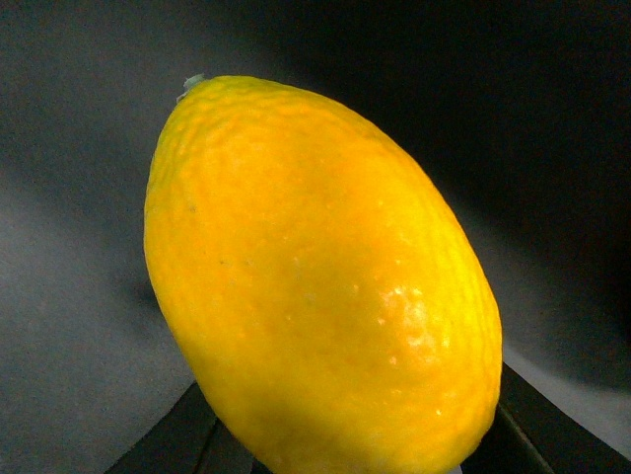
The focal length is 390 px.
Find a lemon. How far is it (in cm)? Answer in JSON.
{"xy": [325, 286], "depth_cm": 5.6}
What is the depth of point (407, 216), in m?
0.061
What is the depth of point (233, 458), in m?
0.073
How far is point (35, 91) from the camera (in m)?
0.117
